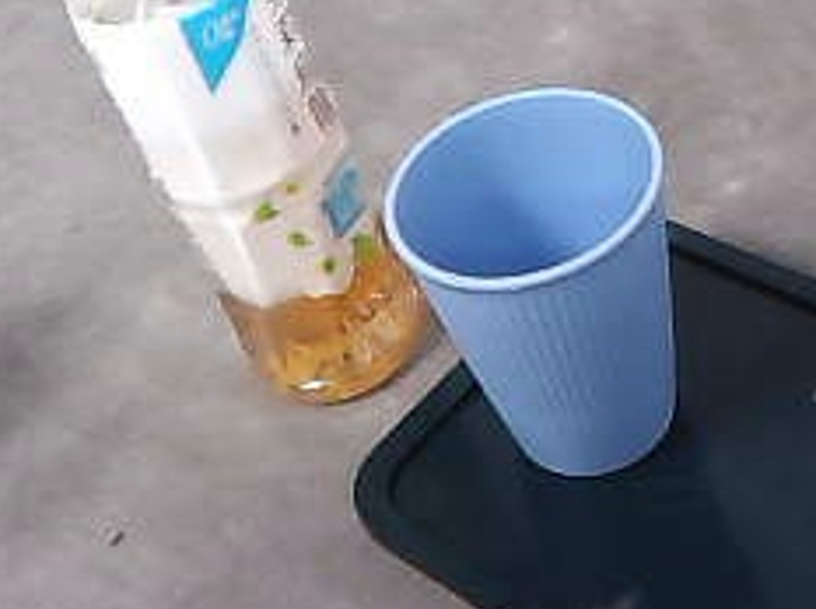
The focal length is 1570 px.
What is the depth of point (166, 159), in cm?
49.1
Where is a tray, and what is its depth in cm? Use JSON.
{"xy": [782, 575], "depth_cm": 47.0}
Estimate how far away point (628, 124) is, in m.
0.468
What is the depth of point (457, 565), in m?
0.499
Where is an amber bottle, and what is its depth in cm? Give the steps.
Position in the image: (236, 124)
Endpoints: (140, 155), (309, 71)
Size in the image = sqrt((309 - 140)**2 + (155 - 71)**2) = 189 px
Physical size ~ 5.9 cm
Distance from the camera = focal length * physical size / size in the image = 1570 * 5.9 / 189 = 49.0 cm
